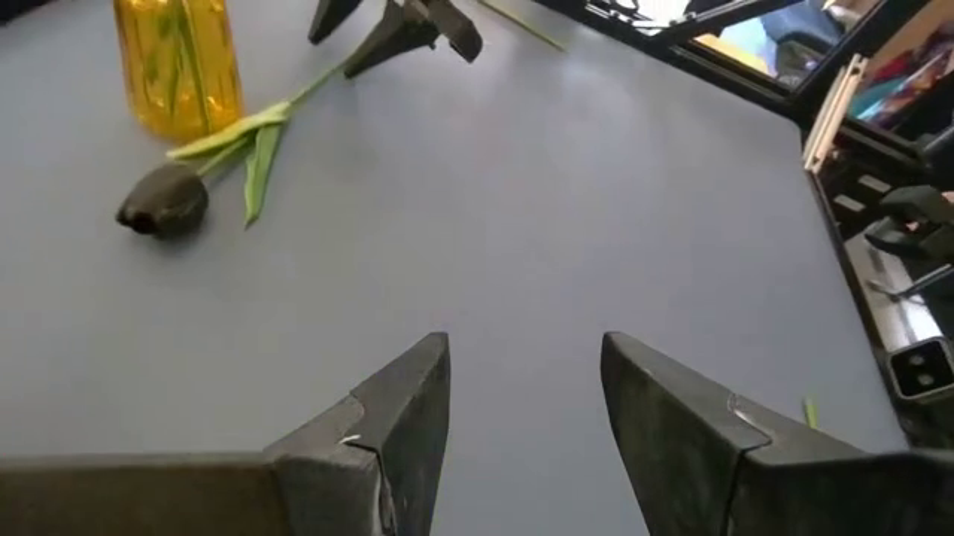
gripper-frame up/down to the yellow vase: up: 62 millimetres
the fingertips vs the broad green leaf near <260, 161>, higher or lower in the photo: lower
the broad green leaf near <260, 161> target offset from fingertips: left: 158 millimetres, up: 16 millimetres, forward: 229 millimetres
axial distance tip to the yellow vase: 212 millimetres
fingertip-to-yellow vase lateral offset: left: 190 millimetres
